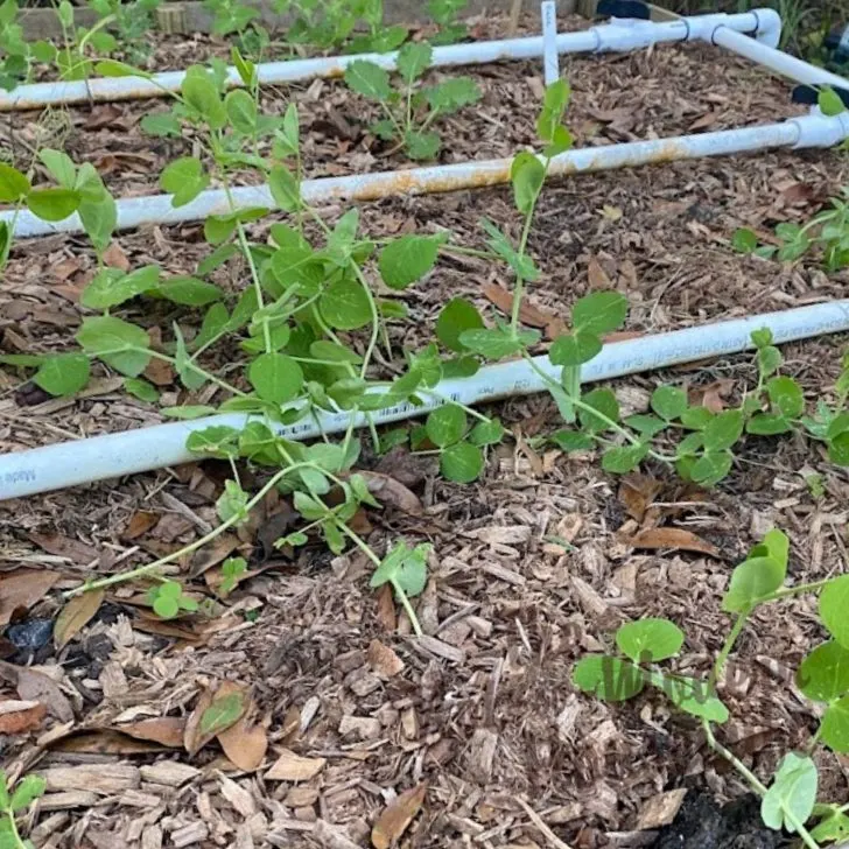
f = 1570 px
Looking at the picture, what's the actual width of the green leaf near (791, 793) (cm)? Digits only.
Answer: 2.2
Figure out the length of the dead leaf on mulch near (672, 540). Give it in cm. Digits only.
Answer: 5.4
Tell me the distance from the viewpoint to the round pea leaf near (608, 678). Give it in cm. Digits only.
Answer: 77.3
Can you estimate how long the round pea leaf near (608, 678) is (cm)? Digits only.
Answer: 3.6
